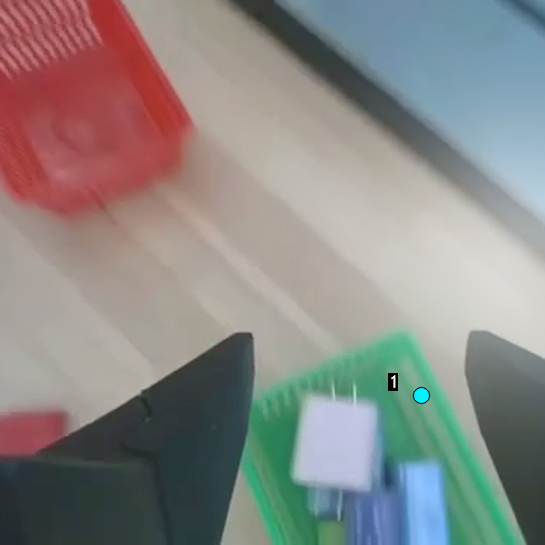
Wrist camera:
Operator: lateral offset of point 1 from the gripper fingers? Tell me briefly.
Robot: Around 5 centimeters right.
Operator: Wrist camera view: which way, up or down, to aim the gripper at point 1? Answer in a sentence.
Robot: The answer is down.
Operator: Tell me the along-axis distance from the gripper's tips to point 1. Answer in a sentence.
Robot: It's 14 centimeters.
